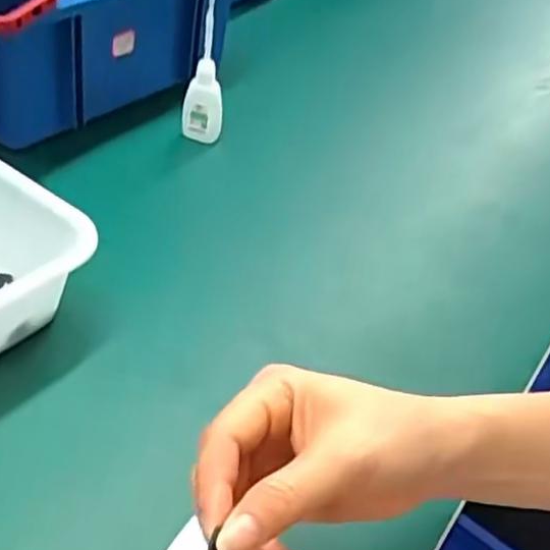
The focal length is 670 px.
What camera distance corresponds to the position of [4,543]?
31.6 centimetres

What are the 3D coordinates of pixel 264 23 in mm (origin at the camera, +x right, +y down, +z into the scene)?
(-25, -326, 1032)

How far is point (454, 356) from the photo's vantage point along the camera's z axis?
1.674 meters

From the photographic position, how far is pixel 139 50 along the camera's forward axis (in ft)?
2.200

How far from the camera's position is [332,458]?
0.244 meters

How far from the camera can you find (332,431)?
257 millimetres

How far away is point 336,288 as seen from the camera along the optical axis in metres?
1.513

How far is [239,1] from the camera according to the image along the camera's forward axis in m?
0.944

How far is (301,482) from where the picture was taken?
237 mm

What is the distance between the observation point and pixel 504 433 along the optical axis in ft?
0.978
